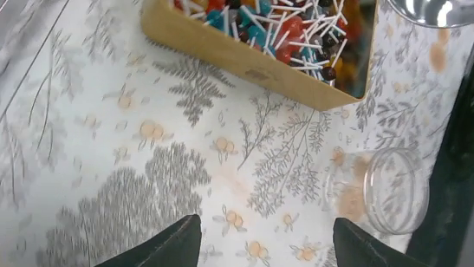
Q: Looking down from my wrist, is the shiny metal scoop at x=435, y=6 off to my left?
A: no
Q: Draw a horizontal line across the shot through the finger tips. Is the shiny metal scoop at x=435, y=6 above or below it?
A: above
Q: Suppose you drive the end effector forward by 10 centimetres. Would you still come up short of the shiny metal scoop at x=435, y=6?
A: yes
